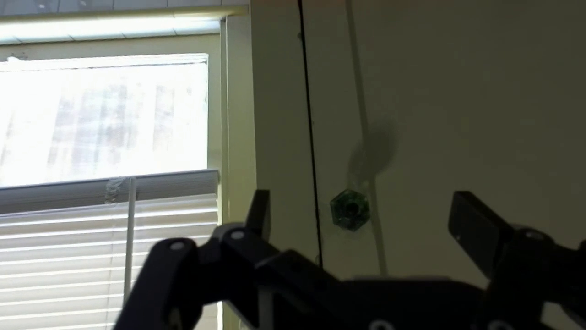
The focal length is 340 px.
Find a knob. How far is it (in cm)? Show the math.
Pixel: (350, 210)
Edge pixels: (348, 189), (351, 230)
Span in pixels = sqrt((351 - 348)^2 + (230 - 189)^2) = 41 px
Actual span: about 2.9 cm
Distance = focal length * actual span / span in pixels = 340 * 2.9 / 41 = 24.0 cm
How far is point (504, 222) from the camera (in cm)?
12.7
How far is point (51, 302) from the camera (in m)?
0.547
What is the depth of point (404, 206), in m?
0.267
